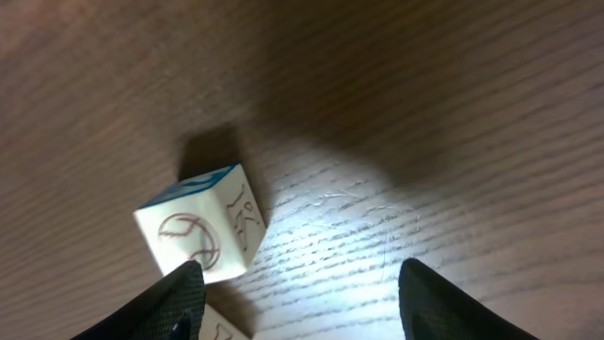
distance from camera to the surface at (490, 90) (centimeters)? 10.2 cm.
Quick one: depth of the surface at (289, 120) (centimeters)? 11.4 cm.
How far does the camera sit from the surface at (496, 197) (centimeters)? 11.2 cm.
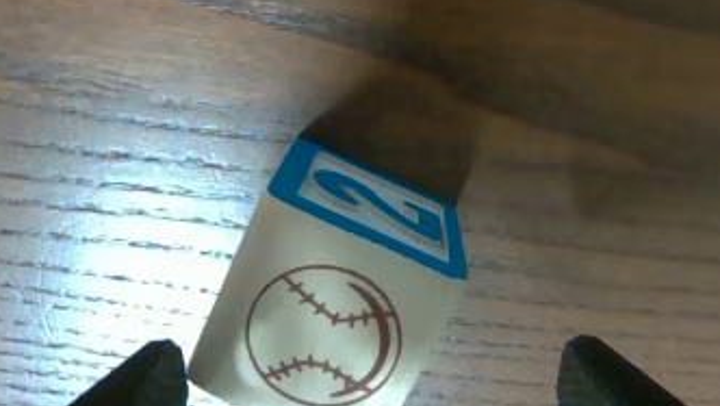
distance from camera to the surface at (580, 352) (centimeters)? 9.1 cm.
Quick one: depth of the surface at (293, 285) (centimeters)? 9.1 cm.
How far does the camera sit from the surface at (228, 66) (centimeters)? 11.5 cm.
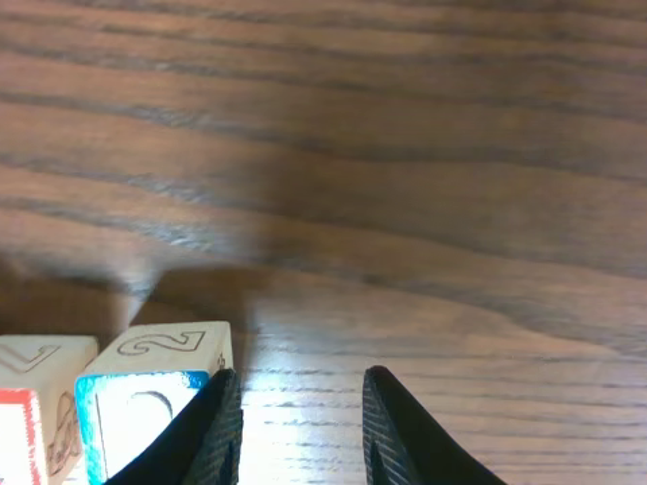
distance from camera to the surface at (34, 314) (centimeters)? 11.7 cm.
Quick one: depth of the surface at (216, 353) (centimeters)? 10.3 cm.
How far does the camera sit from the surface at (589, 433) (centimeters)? 13.3 cm.
